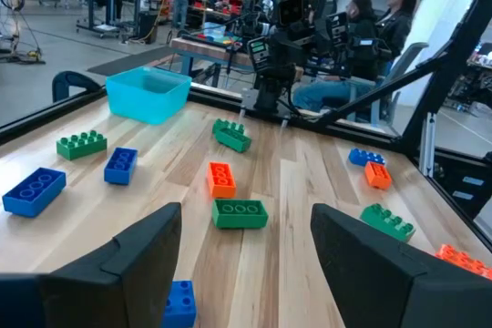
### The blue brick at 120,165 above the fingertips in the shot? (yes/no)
Yes.

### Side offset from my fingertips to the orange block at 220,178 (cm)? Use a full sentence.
Seen from the wrist camera, the orange block at 220,178 is offset from the fingertips by 1.9 centimetres to the left.

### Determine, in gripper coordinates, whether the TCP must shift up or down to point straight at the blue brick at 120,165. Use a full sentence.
In gripper coordinates, pointing straight at the blue brick at 120,165 requires the gripper to move down.

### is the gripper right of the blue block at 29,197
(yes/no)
Yes.

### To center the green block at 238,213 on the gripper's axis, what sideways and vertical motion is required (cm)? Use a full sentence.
The alignment correction needed for the green block at 238,213 in gripper coordinates is 0.5 centimetres to the right and 12.1 centimetres down.

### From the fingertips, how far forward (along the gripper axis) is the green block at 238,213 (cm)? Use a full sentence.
In the gripper's forward direction, the gap from the tips to the green block at 238,213 measures 22.1 centimetres.

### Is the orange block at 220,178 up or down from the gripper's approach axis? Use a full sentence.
To aim directly at the orange block at 220,178, the end effector must shift, in its own frame, down.

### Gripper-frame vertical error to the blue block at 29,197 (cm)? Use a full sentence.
The TCP, moving up or down in the end effector's frame to center on the blue block at 29,197, needs to go 8.1 centimetres down.

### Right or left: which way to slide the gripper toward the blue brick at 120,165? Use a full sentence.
Relative to my fingers, the blue brick at 120,165 is on my left.

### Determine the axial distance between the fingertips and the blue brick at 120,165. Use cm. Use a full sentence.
Along where the gripper points, the separation between its tips and the blue brick at 120,165 is 27.6 centimetres.

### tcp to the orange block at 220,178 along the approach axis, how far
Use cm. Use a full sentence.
Projected onto the approach axis, the distance from the fingertips to the orange block at 220,178 comes to 29.1 centimetres.

